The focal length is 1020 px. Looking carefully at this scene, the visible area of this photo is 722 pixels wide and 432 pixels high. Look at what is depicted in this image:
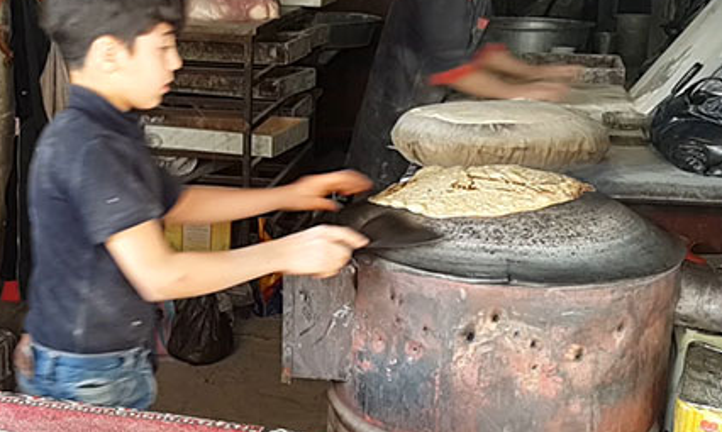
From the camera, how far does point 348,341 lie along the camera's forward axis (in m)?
2.57

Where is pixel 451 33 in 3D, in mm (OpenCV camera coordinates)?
(320, -647, 3608)

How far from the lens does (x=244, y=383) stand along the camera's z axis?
15.5ft

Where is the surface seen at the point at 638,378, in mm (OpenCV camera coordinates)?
(679, 399, 2527)

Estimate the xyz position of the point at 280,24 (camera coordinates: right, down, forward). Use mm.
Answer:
(-451, -1069, 5664)

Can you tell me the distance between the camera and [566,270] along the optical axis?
237 cm

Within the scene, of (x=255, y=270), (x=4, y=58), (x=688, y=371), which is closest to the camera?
(x=255, y=270)

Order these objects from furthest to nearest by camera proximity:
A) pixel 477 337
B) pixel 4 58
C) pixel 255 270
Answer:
pixel 4 58
pixel 477 337
pixel 255 270

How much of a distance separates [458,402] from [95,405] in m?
0.85

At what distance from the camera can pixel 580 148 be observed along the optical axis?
3181mm

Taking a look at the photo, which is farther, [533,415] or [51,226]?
[533,415]

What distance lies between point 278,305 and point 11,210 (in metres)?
1.49

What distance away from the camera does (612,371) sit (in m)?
2.45

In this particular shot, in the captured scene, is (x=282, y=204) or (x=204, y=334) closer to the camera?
(x=282, y=204)

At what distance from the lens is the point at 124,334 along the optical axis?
206cm

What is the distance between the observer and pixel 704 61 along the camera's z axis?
4.20 meters

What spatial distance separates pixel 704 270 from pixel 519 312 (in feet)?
2.90

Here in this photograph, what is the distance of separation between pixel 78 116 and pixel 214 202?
492 millimetres

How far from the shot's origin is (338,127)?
8140mm

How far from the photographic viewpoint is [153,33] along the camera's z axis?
1.93 m

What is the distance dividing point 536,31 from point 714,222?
10.3ft

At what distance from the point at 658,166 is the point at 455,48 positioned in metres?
0.81

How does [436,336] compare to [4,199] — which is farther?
[4,199]
